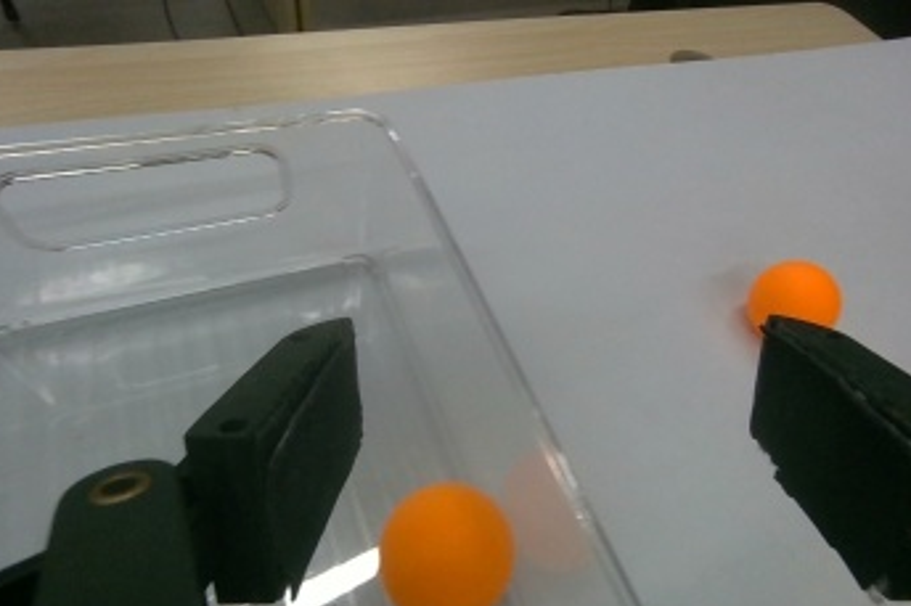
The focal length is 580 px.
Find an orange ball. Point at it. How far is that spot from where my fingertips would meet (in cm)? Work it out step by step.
Where the fingertips would meet: at (549, 355), depth ≈ 11.4 cm
Orange ball: at (448, 551), depth ≈ 16.2 cm
Forward = object depth − fingertip depth = 16.2 − 11.4 = 4.8 cm
Right of the fingertips ≈ -2.4 cm
Down from the fingertips ≈ 5.9 cm
Straight-line distance = √(forward² + right² + down²) = √(4.8² + (-2.4)² + 5.9²) = 8.0 cm
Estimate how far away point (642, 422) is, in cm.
24.3
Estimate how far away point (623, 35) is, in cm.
47.1
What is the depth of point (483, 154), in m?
0.321
